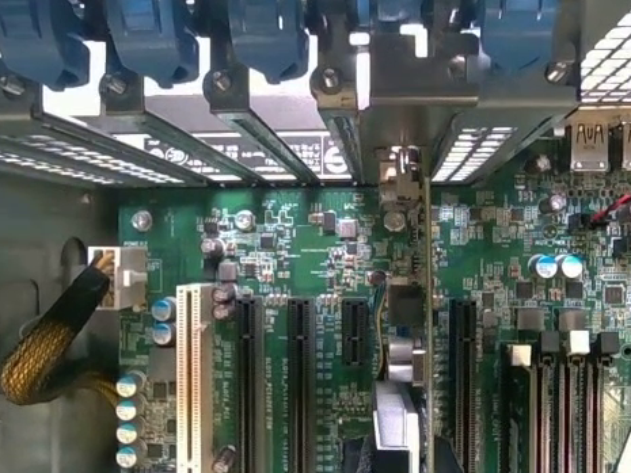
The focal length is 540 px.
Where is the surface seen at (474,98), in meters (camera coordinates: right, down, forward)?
(0.029, -0.025, 0.096)

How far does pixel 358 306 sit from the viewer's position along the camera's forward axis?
0.20 metres

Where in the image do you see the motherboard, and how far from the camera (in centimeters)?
[287, 248], 21.1 centimeters

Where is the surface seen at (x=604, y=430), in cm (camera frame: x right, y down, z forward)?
(11.0, 7.4, 19.2)

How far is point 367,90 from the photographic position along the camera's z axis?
100mm

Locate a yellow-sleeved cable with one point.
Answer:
[42,348]

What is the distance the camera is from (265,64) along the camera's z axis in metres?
0.09

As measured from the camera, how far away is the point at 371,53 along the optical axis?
9.9cm

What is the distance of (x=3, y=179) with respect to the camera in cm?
16.9

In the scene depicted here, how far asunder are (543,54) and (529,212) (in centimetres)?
12.5

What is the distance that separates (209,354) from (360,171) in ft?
0.30

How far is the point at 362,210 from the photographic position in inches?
8.19

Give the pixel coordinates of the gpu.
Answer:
[426, 278]

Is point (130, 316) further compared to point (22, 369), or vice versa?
point (130, 316)

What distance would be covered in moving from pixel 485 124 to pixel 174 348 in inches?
6.05

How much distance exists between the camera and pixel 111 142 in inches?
5.42

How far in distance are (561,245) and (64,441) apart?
0.645ft

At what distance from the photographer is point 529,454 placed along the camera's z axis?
187mm

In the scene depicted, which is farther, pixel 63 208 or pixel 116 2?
pixel 63 208
